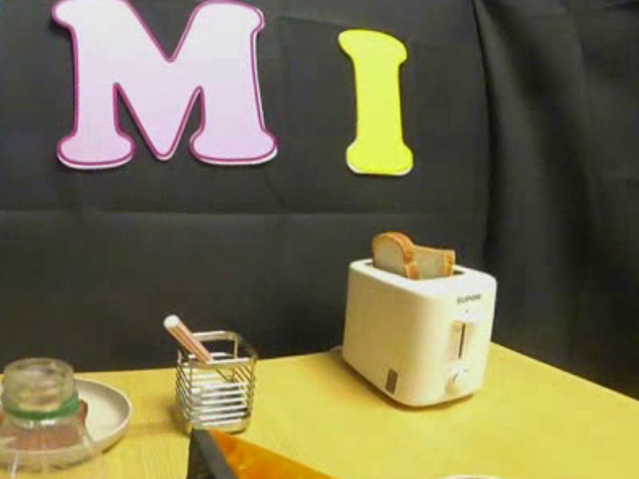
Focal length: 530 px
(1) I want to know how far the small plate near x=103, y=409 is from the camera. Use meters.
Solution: 0.533
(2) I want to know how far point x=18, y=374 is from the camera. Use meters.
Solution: 0.187
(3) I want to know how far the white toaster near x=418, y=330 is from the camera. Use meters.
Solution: 0.627
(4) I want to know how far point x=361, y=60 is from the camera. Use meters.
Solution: 0.976
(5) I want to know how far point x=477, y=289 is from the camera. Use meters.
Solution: 0.624
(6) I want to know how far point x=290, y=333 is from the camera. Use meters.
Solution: 0.907
